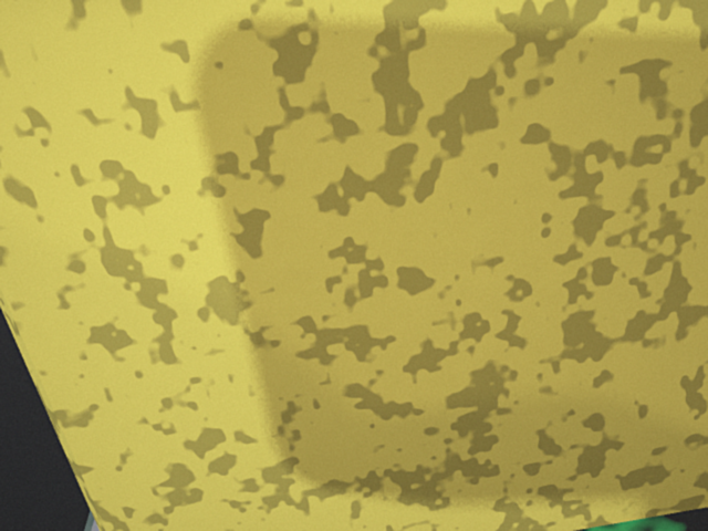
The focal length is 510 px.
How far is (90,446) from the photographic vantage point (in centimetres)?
4.3

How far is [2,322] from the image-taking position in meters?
0.078

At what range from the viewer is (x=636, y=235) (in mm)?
39

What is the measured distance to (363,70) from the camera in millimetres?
34

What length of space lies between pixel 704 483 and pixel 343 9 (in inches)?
2.11

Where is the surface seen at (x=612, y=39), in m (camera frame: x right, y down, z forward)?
(0.018, -0.015, 0.034)

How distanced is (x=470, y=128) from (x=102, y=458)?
4.0 cm

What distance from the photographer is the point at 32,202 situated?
3.5 centimetres

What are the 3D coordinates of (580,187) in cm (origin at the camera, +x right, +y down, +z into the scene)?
(1.7, -0.6, 3.8)

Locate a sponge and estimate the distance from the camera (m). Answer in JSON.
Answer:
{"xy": [362, 258], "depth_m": 0.039}

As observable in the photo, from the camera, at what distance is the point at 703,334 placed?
0.043 metres

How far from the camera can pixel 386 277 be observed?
0.039 m

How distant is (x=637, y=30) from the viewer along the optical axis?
0.034m
